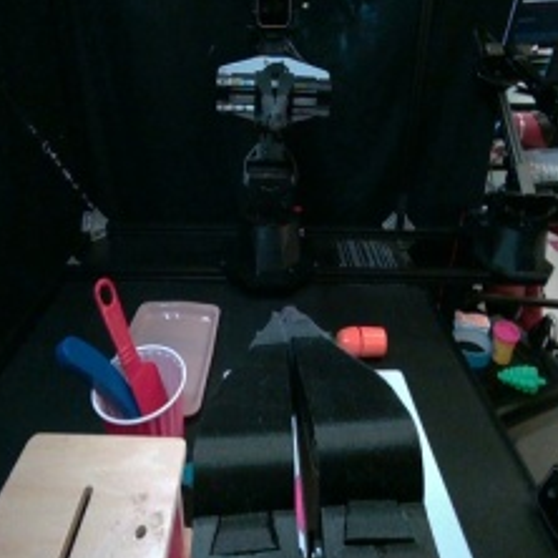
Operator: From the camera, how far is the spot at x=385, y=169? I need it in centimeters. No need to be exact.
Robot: ~87cm
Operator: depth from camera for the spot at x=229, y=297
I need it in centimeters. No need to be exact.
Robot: ~73cm
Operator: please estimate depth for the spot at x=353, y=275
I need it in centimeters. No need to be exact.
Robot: ~77cm
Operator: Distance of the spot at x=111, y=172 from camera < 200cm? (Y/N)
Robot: Y
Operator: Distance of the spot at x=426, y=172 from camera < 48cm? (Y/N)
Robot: N
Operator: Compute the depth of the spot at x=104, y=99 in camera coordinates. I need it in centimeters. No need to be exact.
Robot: ~83cm
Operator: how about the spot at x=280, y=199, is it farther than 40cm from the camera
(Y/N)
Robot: Y
